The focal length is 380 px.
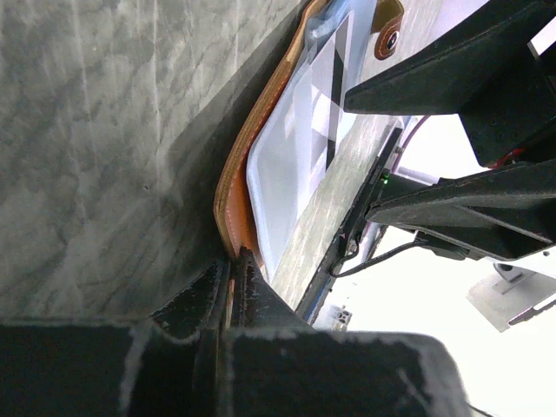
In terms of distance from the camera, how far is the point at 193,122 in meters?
0.104

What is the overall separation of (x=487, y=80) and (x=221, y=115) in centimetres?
15.8

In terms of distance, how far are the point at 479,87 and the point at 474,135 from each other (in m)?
0.027

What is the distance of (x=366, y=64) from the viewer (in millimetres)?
241

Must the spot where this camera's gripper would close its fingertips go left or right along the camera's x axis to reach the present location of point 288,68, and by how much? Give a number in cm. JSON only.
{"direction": "right", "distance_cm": 2.0}

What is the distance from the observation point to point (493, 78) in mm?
201

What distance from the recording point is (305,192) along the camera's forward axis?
7.32 inches

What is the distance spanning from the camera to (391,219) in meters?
0.176

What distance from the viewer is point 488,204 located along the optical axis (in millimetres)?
166

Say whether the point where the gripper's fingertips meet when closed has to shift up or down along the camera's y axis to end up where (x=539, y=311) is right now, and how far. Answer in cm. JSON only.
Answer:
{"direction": "down", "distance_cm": 17.0}

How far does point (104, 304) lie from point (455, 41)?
18.6cm

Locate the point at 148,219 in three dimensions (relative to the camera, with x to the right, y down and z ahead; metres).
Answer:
(-0.036, 0.003, 0.101)

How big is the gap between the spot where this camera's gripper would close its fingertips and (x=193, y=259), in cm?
2.1

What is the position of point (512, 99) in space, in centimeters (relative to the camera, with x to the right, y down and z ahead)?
(11.8, -5.5, 19.7)

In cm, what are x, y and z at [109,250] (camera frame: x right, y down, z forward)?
(-4.2, 1.1, 9.1)

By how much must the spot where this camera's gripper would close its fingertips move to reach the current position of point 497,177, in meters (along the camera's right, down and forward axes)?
(0.103, -0.031, 0.006)

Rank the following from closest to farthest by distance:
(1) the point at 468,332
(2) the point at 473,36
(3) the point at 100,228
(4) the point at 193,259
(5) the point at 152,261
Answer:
(3) the point at 100,228, (5) the point at 152,261, (4) the point at 193,259, (2) the point at 473,36, (1) the point at 468,332

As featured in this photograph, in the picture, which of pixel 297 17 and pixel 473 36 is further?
pixel 473 36

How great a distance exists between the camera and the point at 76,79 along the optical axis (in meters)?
0.066

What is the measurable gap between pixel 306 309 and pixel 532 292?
606 mm

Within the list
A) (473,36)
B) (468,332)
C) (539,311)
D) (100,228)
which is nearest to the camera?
(100,228)

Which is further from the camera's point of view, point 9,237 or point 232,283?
point 232,283

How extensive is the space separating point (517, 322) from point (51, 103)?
854 mm

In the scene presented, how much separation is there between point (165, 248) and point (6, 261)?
5.0 cm

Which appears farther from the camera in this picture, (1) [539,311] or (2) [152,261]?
(1) [539,311]

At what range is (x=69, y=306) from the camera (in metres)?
0.085

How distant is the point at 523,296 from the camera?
782 millimetres
